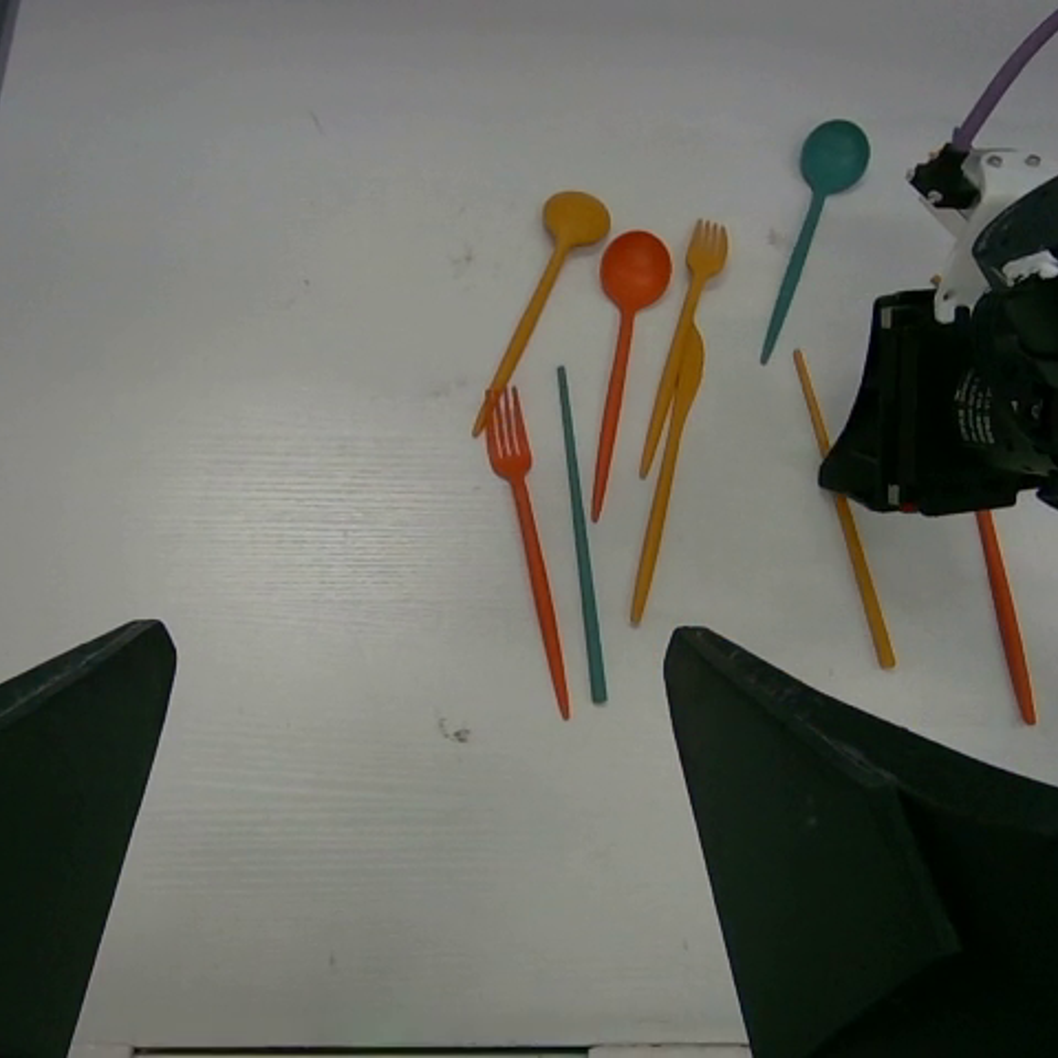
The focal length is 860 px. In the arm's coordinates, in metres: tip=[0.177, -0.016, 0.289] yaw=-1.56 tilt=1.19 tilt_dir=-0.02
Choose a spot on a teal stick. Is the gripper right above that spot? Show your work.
Teal stick: pixel (580, 532)
Spot straight below the gripper: (397, 756)
Gap right in the image ≈ 0.093 m
Gap up in the image ≈ 0.116 m
Image right, in the arm's axes = (cos(yaw), sin(yaw)) = (cos(-1.56), sin(-1.56)) = (0.011, -1.000)
Image up, in the arm's axes = (-sin(yaw), cos(yaw)) = (1.000, 0.011)
Move = gap right · image right + gap up · image up = 0.093 · (0.011, -1.000) + 0.116 · (1.000, 0.011) = (0.117, -0.092) m
Goal = tip + move = (0.177, -0.016) + (0.117, -0.092) = (0.294, -0.108) m
Distance to move = √(0.117² + (-0.092)²) = 0.149 m
Lined up (within 0.02 m)? 0.149 ≥ 0.02, so no
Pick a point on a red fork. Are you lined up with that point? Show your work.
Red fork: pixel (514, 452)
Spot straight below the gripper: (397, 756)
Gap right in the image ≈ 0.059 m
Gap up in the image ≈ 0.159 m
Image right, in the arm's axes = (cos(yaw), sin(yaw)) = (cos(-1.56), sin(-1.56)) = (0.011, -1.000)
Image up, in the arm's axes = (-sin(yaw), cos(yaw)) = (1.000, 0.011)
Move = gap right · image right + gap up · image up = 0.059 · (0.011, -1.000) + 0.159 · (1.000, 0.011) = (0.160, -0.057) m
Goal = tip + move = (0.177, -0.016) + (0.160, -0.057) = (0.337, -0.073) m
Distance to move = √(0.160² + (-0.057)²) = 0.170 m
Lined up (within 0.02 m)? 0.170 ≥ 0.02, so no
